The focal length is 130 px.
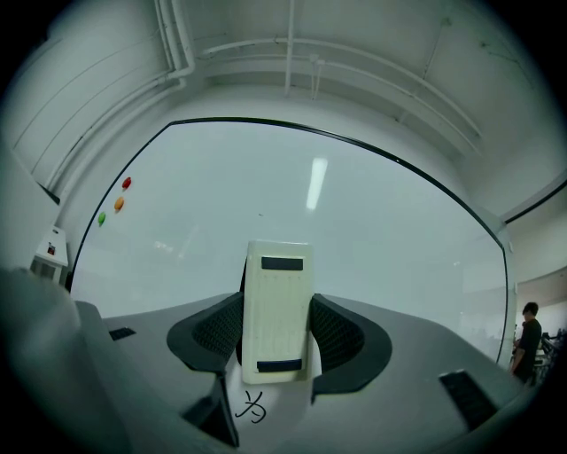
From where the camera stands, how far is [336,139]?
20.7 cm

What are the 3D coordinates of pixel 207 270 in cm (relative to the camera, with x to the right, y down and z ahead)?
(-7.8, 4.6, 12.6)

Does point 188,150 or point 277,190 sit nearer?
point 277,190

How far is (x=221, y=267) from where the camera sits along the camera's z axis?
0.418 feet

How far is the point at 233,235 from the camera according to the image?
0.463ft

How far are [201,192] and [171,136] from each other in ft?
0.904

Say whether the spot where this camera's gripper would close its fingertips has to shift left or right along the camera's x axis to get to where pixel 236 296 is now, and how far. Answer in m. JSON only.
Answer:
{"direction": "left", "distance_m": 0.025}

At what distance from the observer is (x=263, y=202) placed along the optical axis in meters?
0.156

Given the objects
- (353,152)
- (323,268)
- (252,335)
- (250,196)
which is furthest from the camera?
(353,152)

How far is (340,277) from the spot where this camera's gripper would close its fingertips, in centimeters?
6.5

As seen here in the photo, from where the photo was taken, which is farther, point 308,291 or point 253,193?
point 253,193

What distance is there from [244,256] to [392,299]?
16.4 cm

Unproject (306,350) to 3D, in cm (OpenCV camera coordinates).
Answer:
(1.7, 9.2, 7.7)

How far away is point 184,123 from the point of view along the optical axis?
0.910 ft

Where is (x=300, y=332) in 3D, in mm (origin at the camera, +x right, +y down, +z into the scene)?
(13, 76, 81)

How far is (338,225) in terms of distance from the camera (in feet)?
0.466

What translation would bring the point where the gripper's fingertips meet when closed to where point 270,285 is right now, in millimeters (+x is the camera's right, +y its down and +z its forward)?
(-2, -12, -16)

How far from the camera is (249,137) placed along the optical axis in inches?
8.43

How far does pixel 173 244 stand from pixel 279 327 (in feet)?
0.501

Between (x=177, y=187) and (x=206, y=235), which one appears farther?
(x=177, y=187)

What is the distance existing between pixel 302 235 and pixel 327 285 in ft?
0.181

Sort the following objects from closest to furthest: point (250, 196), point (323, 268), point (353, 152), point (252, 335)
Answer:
1. point (252, 335)
2. point (323, 268)
3. point (250, 196)
4. point (353, 152)

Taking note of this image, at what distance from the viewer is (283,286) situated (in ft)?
0.297

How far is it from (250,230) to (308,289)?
0.085m

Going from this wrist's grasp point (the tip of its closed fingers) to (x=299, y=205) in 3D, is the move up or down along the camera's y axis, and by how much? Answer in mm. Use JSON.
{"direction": "up", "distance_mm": 78}

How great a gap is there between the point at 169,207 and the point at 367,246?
0.263m

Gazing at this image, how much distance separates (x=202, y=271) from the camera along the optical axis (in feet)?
0.412
